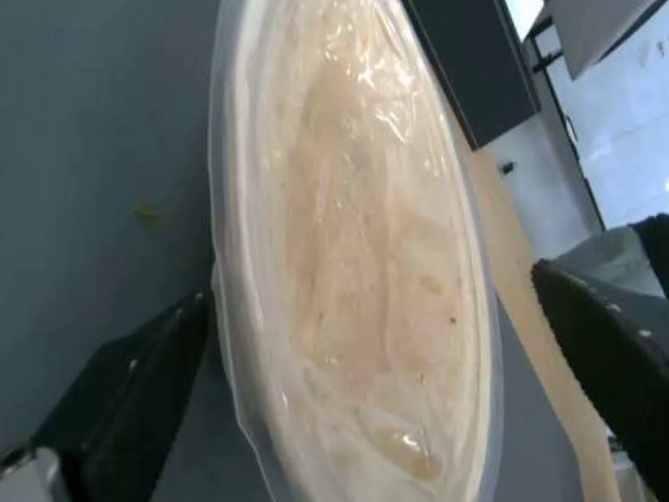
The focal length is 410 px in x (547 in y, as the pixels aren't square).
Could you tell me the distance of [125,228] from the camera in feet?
0.404

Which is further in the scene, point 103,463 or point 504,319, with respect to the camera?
point 504,319

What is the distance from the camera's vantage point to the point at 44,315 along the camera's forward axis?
0.100 m

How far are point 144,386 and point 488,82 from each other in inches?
19.84

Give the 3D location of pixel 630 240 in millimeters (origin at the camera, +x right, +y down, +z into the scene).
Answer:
(773, -20, 1057)

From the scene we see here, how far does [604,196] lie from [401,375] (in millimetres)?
2895

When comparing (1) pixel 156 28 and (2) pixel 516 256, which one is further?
(2) pixel 516 256

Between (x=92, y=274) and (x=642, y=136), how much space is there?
2.920 m

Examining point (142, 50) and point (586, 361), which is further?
point (142, 50)

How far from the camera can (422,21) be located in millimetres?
469

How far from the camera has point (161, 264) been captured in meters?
0.130

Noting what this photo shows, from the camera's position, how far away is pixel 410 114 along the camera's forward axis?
0.672 feet

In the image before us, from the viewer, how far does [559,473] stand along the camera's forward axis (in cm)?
44.8

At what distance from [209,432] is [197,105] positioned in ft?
0.309

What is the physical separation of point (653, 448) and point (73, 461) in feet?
0.351

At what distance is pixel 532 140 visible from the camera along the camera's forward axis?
262.8 centimetres

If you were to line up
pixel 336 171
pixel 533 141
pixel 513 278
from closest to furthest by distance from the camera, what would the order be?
pixel 336 171
pixel 513 278
pixel 533 141

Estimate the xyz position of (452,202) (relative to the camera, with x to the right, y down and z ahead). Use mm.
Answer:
(59, -18, 204)

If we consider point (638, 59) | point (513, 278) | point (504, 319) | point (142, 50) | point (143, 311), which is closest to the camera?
point (143, 311)

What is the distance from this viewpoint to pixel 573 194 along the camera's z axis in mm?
2647

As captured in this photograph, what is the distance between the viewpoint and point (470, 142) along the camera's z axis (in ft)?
1.797

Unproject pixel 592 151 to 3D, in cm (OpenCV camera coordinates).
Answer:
(156.5, -45.5, 245.5)

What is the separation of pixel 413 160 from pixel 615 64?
8.681 ft
